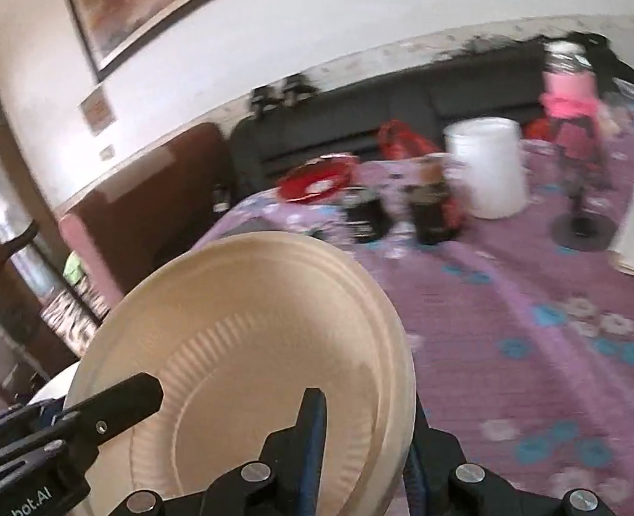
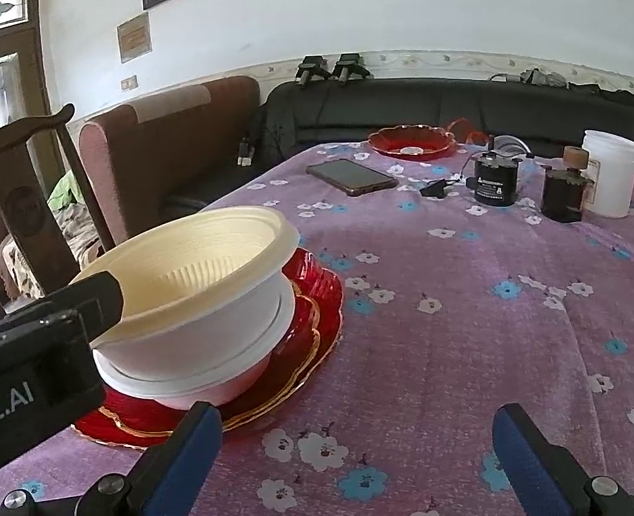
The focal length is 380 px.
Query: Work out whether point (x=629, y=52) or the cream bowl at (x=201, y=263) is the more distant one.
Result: Point (x=629, y=52)
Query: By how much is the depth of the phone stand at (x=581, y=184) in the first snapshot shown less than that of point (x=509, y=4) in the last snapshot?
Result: 937mm
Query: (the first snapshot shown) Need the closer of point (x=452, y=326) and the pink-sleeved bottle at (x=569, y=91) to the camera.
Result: Point (x=452, y=326)
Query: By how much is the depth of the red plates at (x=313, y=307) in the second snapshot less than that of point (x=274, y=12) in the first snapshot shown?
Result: 1287mm
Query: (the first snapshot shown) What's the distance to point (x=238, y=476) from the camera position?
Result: 72mm
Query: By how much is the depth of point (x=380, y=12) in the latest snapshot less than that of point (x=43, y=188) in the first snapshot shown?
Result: 1259mm
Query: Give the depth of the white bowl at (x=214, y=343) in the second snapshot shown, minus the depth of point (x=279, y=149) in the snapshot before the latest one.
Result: -1483mm
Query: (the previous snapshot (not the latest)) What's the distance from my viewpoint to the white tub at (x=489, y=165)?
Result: 385mm
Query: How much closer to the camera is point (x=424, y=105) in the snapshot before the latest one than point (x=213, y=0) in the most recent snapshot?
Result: 372mm
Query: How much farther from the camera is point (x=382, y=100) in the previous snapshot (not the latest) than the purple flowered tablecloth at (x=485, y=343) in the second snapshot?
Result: 1193mm
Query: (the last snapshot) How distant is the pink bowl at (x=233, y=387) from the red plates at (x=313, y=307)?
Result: 85mm
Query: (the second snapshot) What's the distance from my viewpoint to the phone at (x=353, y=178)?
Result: 558mm
